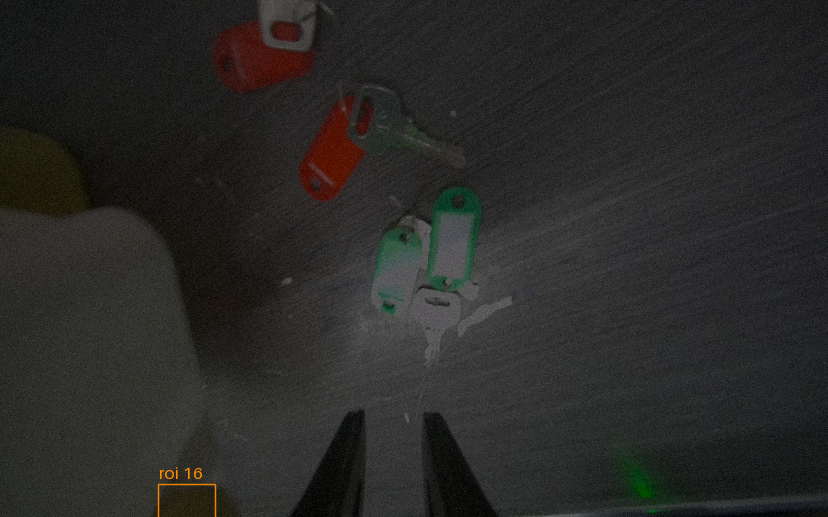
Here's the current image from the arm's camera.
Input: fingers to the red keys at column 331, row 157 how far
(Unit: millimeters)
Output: Approximately 107 mm.
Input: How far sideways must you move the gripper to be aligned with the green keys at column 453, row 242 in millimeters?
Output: Right by 23 mm.
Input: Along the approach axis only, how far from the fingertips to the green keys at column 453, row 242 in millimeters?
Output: Approximately 63 mm.
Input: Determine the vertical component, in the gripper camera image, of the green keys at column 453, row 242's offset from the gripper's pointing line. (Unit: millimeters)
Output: Up by 34 mm.
